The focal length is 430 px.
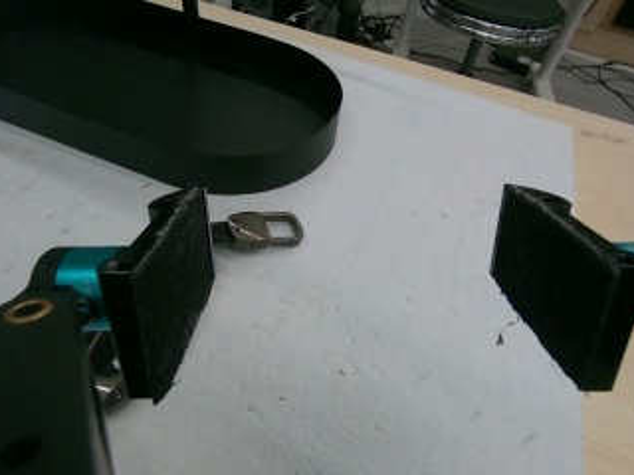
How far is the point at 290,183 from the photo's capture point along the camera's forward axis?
27.4cm

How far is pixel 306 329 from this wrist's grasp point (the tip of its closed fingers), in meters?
0.102

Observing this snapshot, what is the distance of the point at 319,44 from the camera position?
43.3 cm

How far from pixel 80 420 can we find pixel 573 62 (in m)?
2.633

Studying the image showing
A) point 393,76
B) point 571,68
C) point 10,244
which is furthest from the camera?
point 571,68

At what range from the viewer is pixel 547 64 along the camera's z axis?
1.734m

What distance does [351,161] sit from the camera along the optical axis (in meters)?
0.299

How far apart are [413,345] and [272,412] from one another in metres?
0.073

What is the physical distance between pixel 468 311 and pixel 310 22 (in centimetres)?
161.3

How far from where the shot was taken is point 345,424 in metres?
0.178

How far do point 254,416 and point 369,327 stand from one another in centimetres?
6.8

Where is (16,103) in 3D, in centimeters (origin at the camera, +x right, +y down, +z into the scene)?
(-18.6, -8.3, 26.5)

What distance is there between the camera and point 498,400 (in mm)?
192

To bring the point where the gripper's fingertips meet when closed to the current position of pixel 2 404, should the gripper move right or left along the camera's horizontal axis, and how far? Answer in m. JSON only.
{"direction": "left", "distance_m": 0.045}

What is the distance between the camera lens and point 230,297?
0.699ft

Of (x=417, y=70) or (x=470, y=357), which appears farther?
(x=417, y=70)

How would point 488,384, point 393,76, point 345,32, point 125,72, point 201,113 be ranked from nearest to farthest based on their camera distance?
point 488,384
point 201,113
point 125,72
point 393,76
point 345,32

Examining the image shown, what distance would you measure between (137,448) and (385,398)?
101 mm

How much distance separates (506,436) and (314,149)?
0.185 m

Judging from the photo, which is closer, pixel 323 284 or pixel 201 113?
pixel 323 284

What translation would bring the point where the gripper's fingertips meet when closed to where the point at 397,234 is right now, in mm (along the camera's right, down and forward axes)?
(38, -8, 142)

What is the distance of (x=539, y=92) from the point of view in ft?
5.557

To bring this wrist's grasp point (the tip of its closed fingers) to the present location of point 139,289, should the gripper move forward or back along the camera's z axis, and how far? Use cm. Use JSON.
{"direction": "back", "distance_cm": 4.0}

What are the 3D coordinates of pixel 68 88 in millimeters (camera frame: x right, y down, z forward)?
(-184, -111, 317)

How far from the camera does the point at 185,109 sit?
12.33 inches

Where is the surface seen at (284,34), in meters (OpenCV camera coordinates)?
(-0.033, -0.205, 0.433)

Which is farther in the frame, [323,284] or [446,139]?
[446,139]
